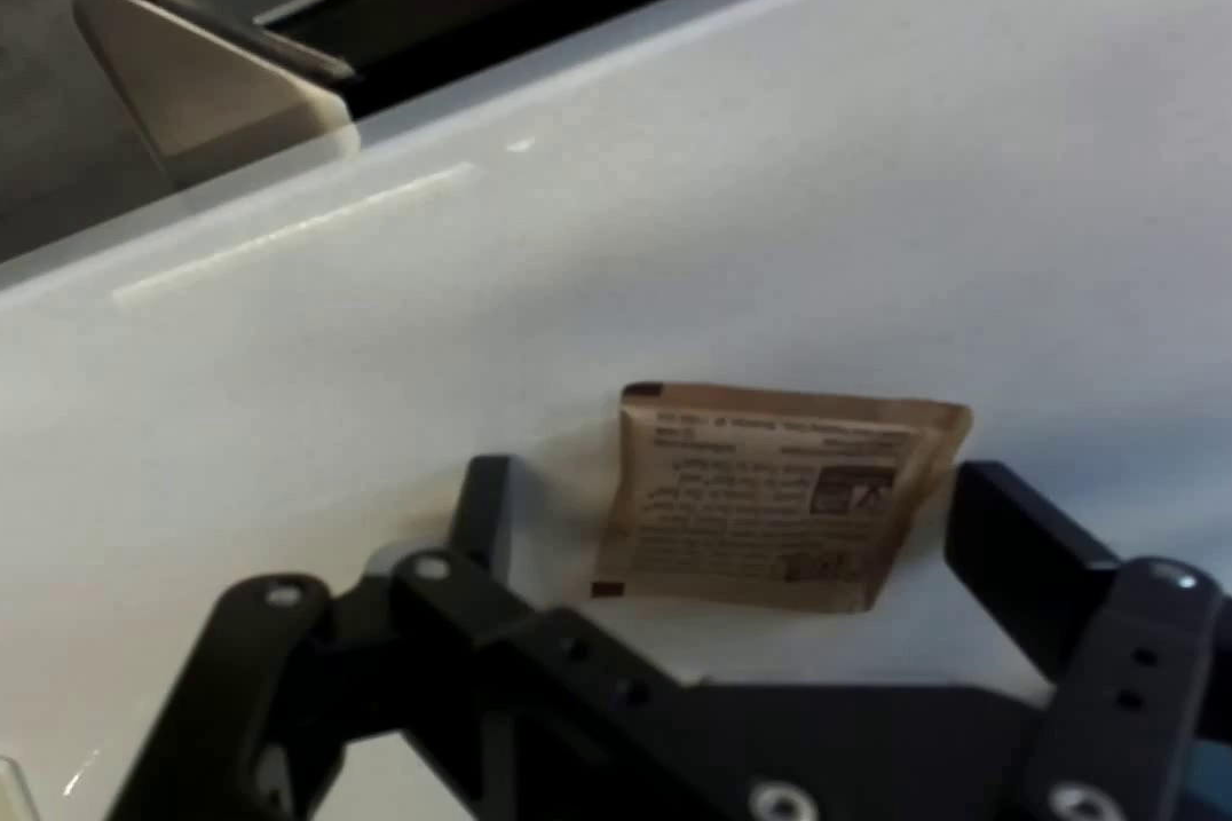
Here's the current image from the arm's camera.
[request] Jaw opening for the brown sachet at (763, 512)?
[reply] around 55 millimeters
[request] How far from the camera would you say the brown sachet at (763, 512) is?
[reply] around 153 millimeters
